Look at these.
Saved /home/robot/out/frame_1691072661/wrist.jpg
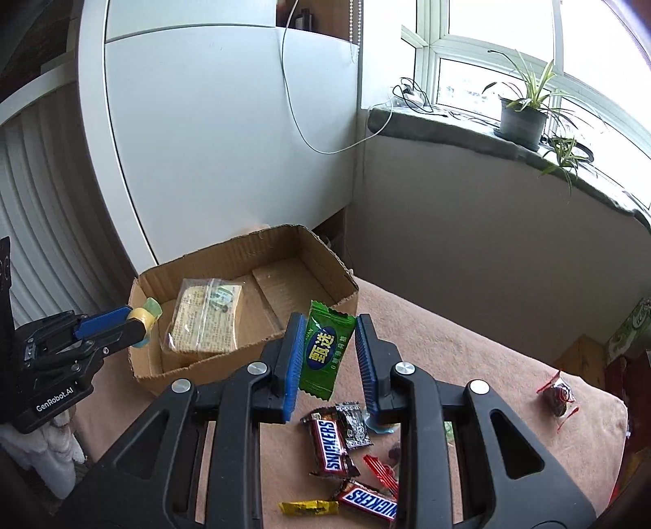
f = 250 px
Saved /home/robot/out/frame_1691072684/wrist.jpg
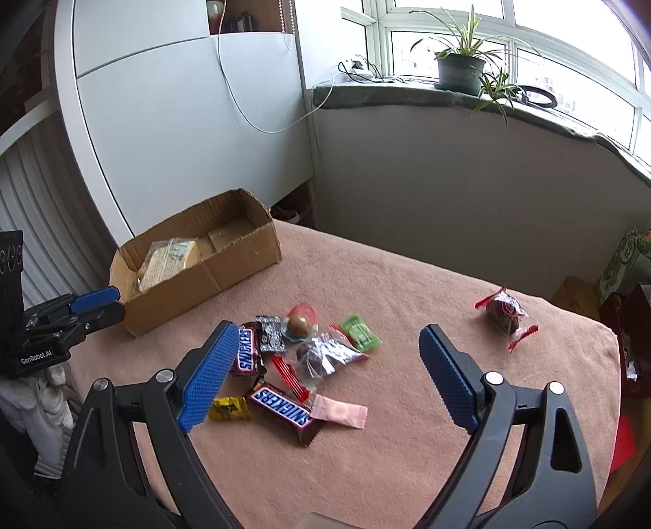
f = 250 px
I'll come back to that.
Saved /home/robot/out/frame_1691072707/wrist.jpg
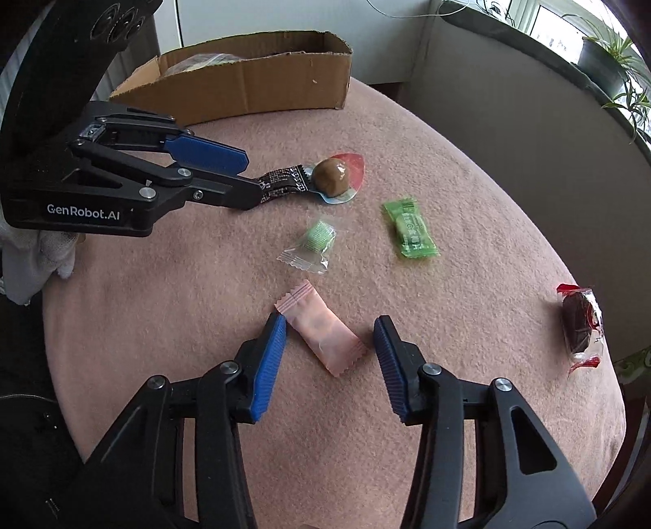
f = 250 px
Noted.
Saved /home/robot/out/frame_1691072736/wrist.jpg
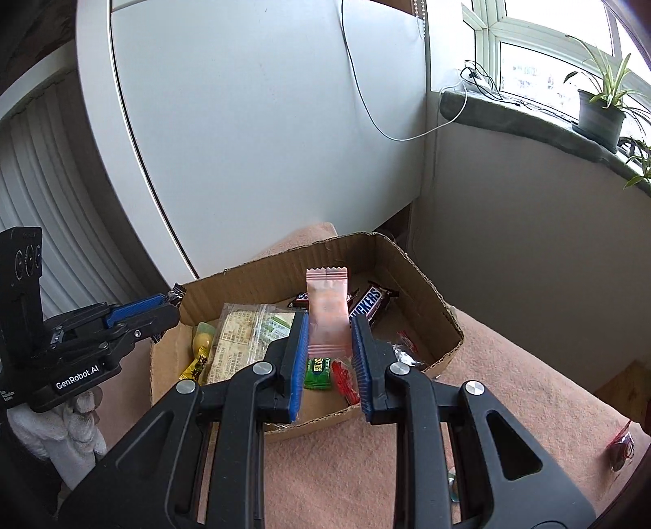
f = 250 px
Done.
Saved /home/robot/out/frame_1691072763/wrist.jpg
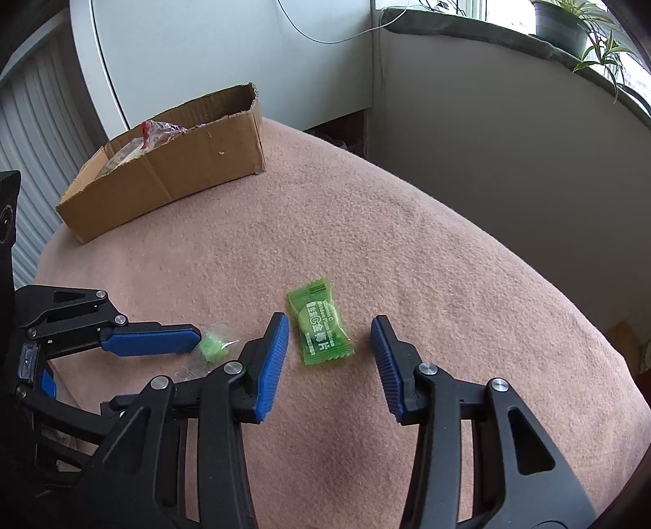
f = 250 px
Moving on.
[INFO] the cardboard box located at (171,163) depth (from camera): 179 mm
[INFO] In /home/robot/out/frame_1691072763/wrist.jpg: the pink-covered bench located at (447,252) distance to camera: 153 mm
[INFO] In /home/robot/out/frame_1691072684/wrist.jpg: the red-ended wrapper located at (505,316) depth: 216 mm
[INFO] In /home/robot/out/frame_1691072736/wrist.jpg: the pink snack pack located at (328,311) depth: 121 mm
